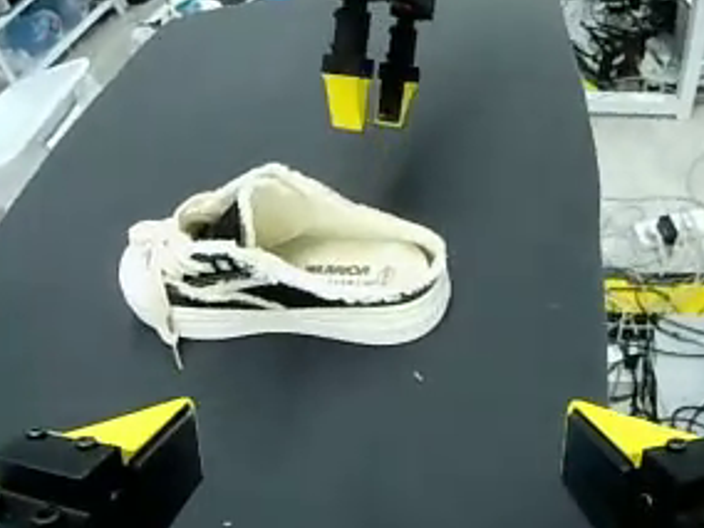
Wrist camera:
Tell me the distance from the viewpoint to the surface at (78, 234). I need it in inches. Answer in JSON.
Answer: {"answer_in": 20.5}
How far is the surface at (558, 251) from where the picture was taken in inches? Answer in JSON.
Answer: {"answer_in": 14.5}
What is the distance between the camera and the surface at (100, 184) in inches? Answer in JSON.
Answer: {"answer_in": 22.4}
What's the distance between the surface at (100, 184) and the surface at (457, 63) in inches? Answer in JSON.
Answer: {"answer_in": 17.3}
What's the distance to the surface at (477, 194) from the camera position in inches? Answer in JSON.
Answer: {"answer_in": 16.7}
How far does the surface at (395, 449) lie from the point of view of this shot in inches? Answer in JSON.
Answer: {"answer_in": 12.2}
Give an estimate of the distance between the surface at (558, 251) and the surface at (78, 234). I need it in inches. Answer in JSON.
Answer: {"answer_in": 18.9}
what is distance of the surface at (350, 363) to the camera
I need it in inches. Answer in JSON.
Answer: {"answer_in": 14.0}
